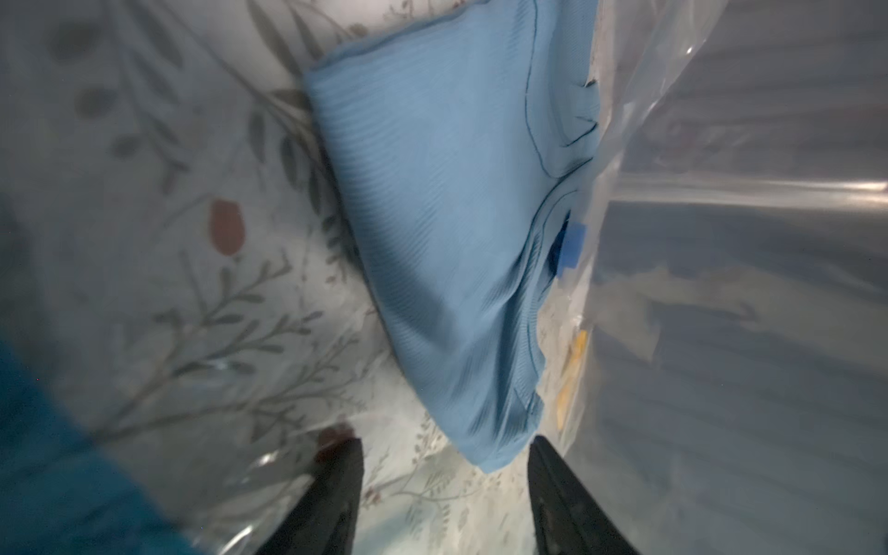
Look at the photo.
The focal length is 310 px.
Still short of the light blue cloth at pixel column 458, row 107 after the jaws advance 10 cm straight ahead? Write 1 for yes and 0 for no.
0
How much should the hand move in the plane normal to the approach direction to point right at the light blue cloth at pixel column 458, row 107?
0.4 cm right / 8.9 cm up
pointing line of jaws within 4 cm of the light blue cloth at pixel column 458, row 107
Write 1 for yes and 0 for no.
0
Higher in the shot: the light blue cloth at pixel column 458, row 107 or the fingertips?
the light blue cloth at pixel column 458, row 107
